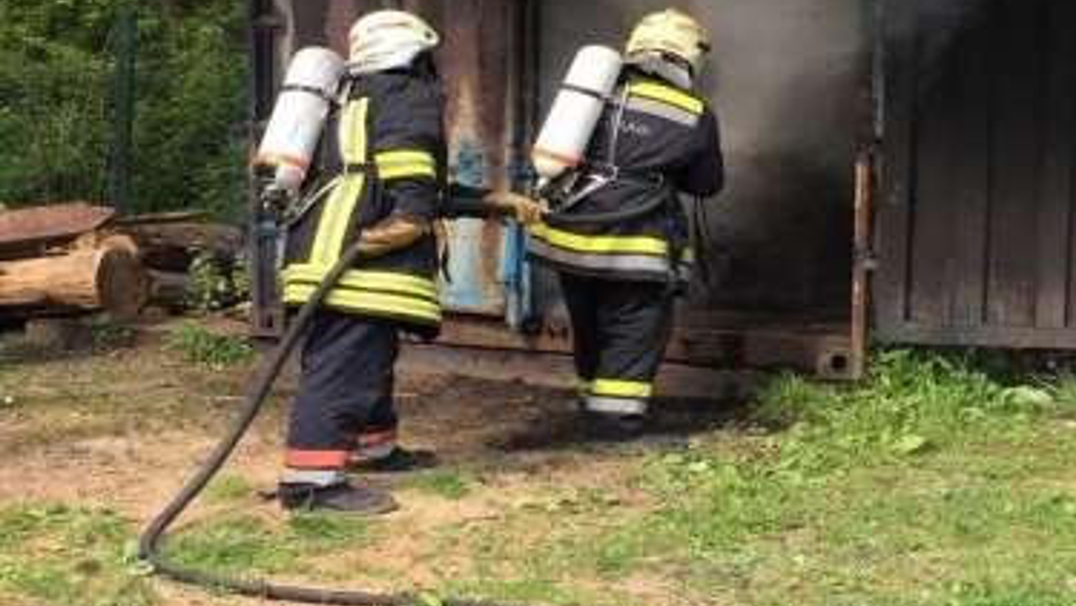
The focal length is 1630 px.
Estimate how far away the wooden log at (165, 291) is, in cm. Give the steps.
Edge pixels: (168, 271), (168, 313)
True size ≈ 22.7 cm
Apparent size = 313 − 271 = 42 px
Depth = focal length × true size ÷ apparent size = 1630 × 22.7 ÷ 42 = 881.0 cm
